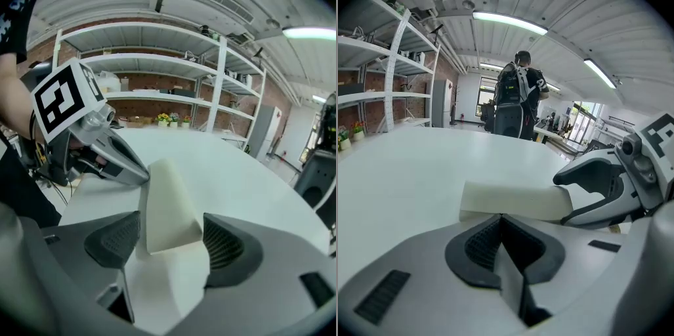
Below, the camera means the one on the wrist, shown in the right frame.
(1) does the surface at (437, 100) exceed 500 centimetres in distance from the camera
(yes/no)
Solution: no
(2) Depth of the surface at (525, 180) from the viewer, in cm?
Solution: 21.9
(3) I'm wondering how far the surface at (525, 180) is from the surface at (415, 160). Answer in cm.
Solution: 25.8
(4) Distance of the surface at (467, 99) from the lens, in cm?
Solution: 399.4
